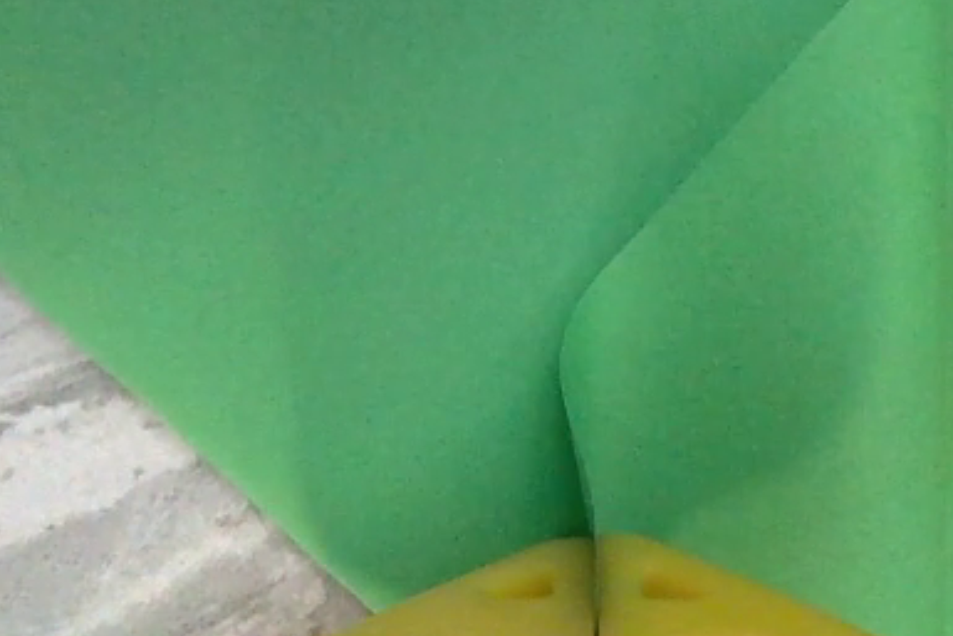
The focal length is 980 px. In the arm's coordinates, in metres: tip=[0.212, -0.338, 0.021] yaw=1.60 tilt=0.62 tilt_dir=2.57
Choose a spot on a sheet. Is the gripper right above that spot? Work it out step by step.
Sheet: pixel (318, 33)
Spot straight below the gripper: (571, 579)
Offset right in the image ~ -0.025 m
Offset up in the image ~ 0.053 m
Image right, in the arm's axes = (cos(yaw), sin(yaw)) = (cos(1.60), sin(1.60)) = (-0.029, 1.000)
Image up, in the arm's axes = (-sin(yaw), cos(yaw)) = (-1.000, -0.029)
Move = offset right * image right + offset up * image up = -0.025 * (-0.029, 1.000) + 0.053 * (-1.000, -0.029) = (-0.052, -0.027) m
New position = tip + move = (0.212, -0.338) + (-0.052, -0.027) = (0.160, -0.365) m
Distance to move = sqrt((-0.052)**2 + (-0.027)**2) = 0.059 m
Lined up (within 0.02 m)? 0.059 >= 0.02, so no
